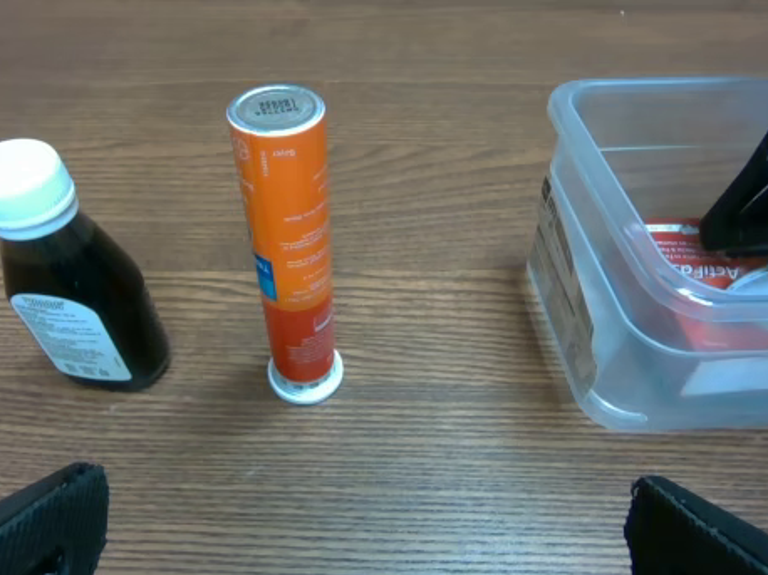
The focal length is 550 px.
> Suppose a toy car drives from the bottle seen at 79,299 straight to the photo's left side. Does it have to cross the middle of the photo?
no
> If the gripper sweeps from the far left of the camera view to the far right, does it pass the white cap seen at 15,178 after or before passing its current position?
before
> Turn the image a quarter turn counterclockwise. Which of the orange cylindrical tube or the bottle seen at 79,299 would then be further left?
the orange cylindrical tube
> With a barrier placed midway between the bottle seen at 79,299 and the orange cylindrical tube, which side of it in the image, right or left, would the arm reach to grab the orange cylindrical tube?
right
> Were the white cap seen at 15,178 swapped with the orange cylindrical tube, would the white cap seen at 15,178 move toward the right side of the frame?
yes
